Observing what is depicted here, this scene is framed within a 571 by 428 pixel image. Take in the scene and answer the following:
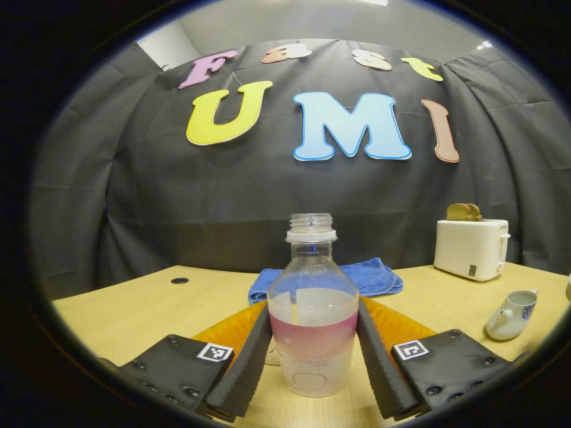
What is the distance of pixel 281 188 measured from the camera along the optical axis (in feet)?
1.84

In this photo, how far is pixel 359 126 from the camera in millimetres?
520

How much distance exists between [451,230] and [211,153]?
2.656 ft

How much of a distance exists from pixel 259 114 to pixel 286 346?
0.70 metres

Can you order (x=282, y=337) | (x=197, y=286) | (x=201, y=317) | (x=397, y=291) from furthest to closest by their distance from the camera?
1. (x=197, y=286)
2. (x=397, y=291)
3. (x=201, y=317)
4. (x=282, y=337)

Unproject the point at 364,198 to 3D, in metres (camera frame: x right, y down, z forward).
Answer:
(0.232, -0.054, 0.522)

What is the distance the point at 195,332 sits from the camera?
0.794 feet

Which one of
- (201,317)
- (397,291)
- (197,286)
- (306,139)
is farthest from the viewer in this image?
(306,139)

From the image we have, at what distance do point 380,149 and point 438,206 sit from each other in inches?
11.76

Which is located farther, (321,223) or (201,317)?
(201,317)

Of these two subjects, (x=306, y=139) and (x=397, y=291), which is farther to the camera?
(x=306, y=139)

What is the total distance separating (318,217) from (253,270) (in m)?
0.52

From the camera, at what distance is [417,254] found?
50.0 cm

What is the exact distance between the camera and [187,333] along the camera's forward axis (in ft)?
0.76

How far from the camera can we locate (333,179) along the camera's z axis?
1.759 feet

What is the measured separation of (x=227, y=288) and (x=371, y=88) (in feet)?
3.01

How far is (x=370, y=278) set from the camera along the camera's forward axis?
0.40 meters

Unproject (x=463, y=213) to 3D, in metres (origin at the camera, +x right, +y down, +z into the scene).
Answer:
(0.478, -0.005, 0.347)

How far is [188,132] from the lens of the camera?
0.62 metres

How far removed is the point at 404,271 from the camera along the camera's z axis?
480mm

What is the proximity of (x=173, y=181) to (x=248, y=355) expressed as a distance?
2.337ft

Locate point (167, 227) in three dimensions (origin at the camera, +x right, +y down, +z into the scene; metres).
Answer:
(-0.453, 0.055, 0.624)

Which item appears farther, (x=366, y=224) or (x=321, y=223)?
(x=366, y=224)
